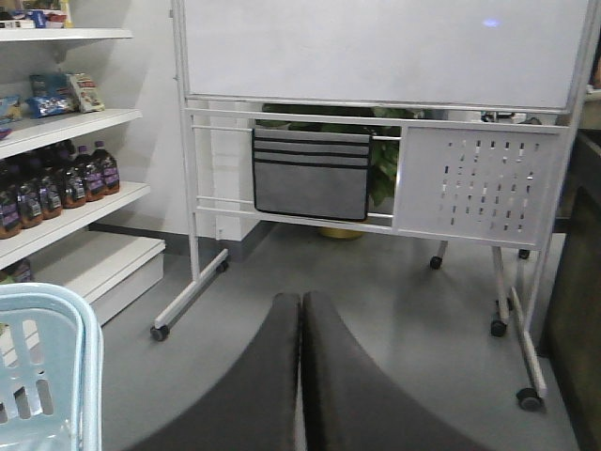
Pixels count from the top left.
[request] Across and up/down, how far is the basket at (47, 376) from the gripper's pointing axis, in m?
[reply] 0.185 metres to the left; 0.169 metres down
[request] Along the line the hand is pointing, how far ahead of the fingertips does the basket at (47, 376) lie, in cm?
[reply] 18.3 centimetres
